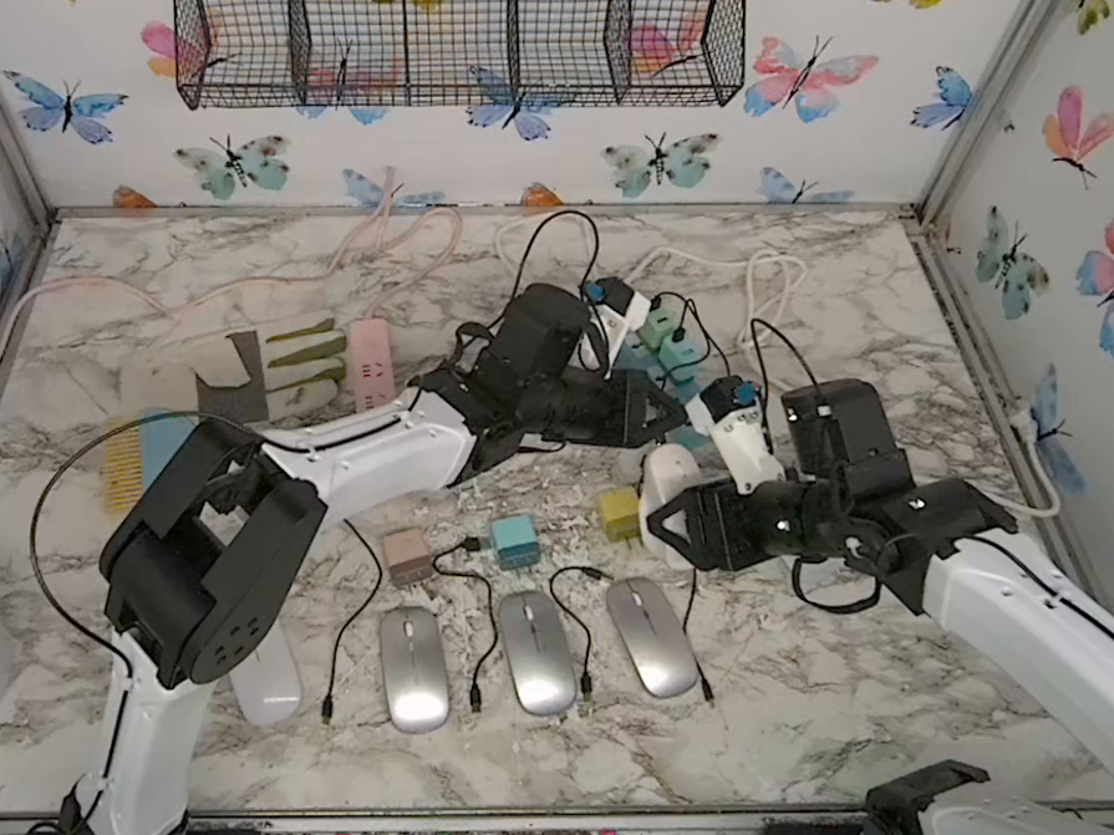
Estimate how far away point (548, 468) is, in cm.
100.0
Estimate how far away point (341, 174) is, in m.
1.239
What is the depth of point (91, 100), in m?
1.141
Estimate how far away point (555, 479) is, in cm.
99.0
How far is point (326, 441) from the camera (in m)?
0.583
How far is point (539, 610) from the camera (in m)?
0.896
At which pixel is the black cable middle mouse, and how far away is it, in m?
(601, 573), 0.918 m
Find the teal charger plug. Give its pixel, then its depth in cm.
(517, 541), 91.8 cm
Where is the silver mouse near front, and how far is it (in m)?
(411, 639), 0.861 m
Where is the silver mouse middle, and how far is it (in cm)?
(533, 636), 85.8 cm
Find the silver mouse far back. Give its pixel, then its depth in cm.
(656, 647), 86.1 cm
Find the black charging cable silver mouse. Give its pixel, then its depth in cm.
(472, 543), 94.2 cm
